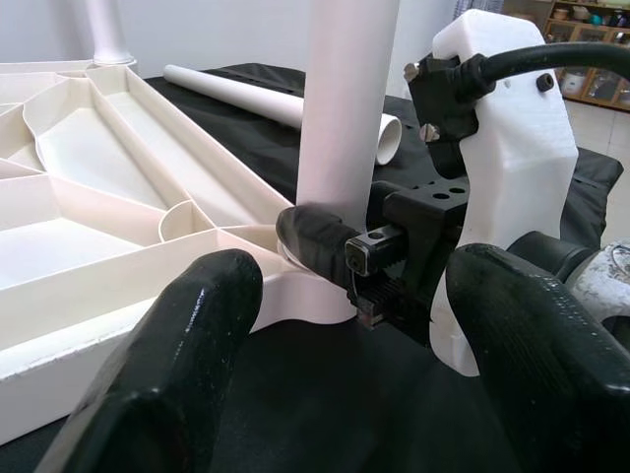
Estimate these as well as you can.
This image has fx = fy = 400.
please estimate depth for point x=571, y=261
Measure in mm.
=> roughly 111 millimetres
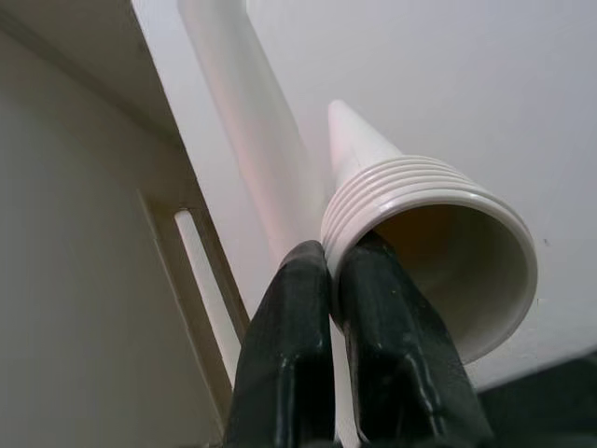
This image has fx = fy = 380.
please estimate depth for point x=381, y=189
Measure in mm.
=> roughly 87 millimetres
